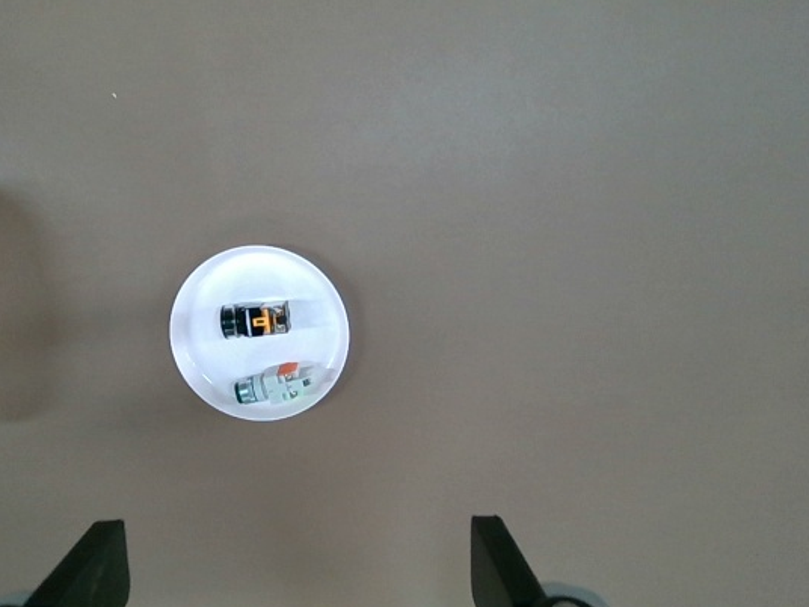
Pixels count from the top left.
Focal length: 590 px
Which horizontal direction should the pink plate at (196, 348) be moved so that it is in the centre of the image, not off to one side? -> right
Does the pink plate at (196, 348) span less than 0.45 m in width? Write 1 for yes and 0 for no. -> 1
